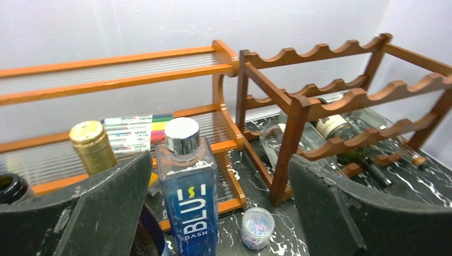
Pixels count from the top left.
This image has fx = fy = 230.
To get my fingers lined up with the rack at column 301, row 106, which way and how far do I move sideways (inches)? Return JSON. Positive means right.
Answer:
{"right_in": 4.7}
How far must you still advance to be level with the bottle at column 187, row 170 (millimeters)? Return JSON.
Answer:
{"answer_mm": 33}
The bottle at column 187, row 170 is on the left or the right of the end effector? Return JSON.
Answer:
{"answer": "left"}
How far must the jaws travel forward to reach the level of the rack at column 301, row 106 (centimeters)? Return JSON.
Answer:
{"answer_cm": 16.2}
